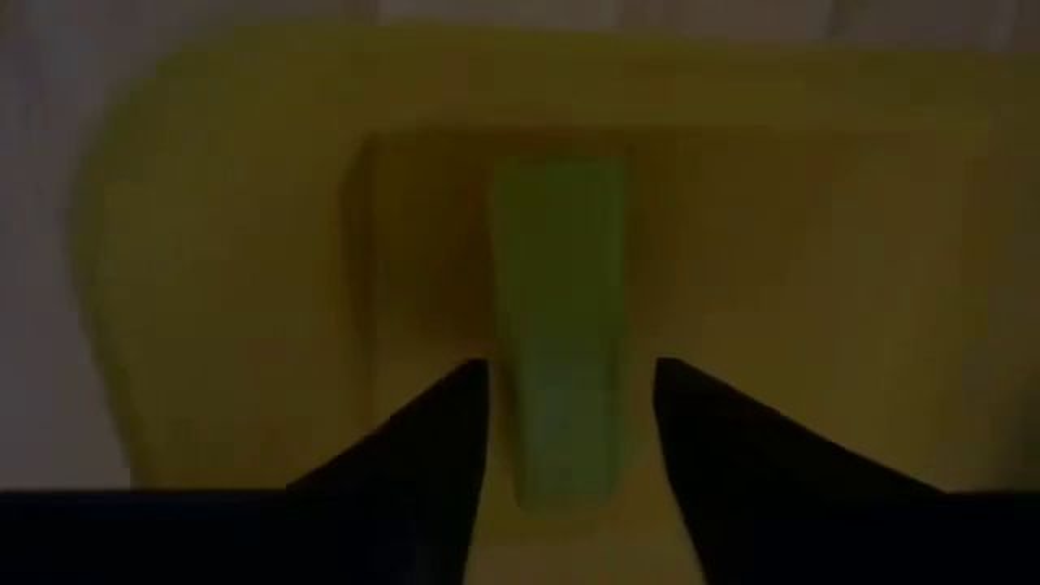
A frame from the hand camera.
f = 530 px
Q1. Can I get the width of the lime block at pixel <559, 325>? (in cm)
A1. I'd put it at 2.7 centimeters.

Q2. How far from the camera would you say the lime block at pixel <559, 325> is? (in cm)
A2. Maybe 11.5 centimeters.

